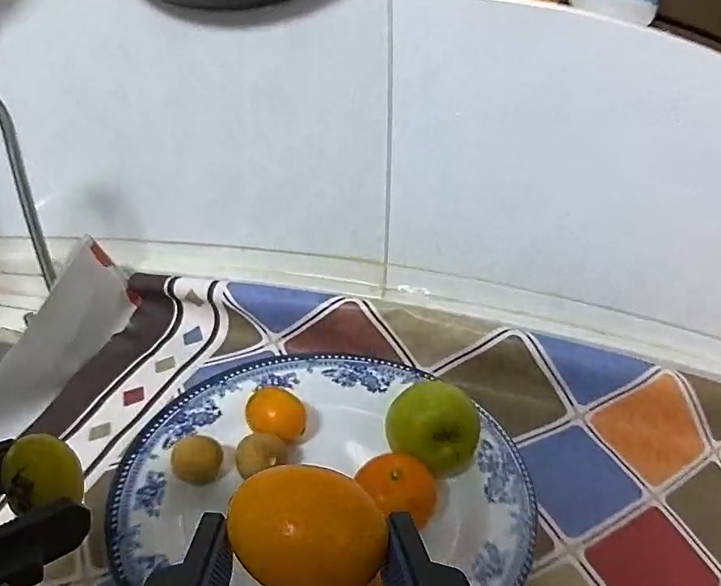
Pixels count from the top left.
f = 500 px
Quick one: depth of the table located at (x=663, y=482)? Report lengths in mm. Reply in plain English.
I'd say 252 mm.

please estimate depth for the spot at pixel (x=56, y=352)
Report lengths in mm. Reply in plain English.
Estimated at 306 mm.

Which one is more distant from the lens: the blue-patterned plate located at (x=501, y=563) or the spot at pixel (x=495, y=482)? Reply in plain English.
Probably the spot at pixel (x=495, y=482).

